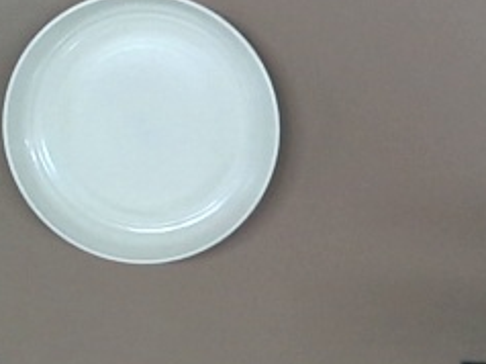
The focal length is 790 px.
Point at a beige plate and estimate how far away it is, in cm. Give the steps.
Pixel: (141, 125)
Edges: (3, 127), (280, 127)
Apparent size = 280 - 3 = 277 px
True size: about 20.0 cm
Distance = focal length * true size / apparent size = 790 * 20.0 / 277 = 57.0 cm
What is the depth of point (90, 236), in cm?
58.8
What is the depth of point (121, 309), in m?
0.610
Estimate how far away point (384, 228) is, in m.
0.601
